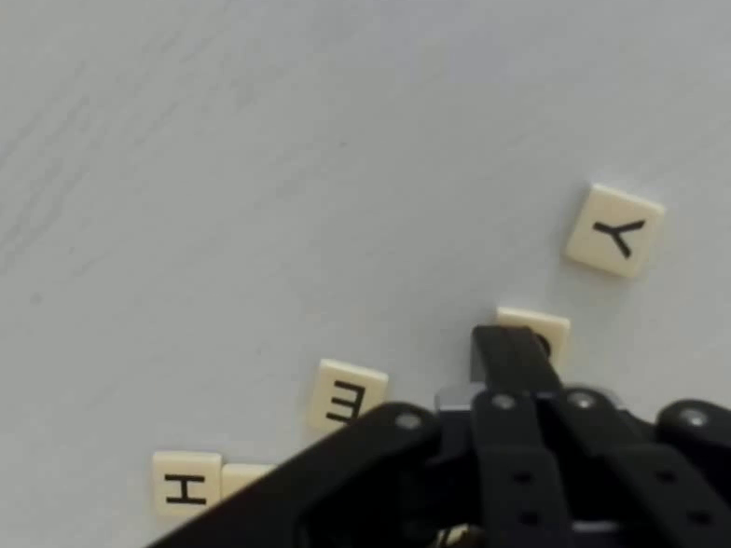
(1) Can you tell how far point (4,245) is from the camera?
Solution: Close to 176 millimetres.
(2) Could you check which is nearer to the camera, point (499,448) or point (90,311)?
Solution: That's point (499,448).
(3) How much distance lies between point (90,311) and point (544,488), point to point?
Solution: My estimate is 129 millimetres.
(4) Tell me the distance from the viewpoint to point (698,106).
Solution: Point (698,106) sits about 155 millimetres away.
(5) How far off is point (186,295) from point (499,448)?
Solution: Straight line: 100 millimetres.
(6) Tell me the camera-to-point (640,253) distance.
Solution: Maybe 163 millimetres.
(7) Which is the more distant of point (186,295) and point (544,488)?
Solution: Point (186,295) is further away.
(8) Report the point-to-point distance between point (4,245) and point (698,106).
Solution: Just about 172 millimetres.
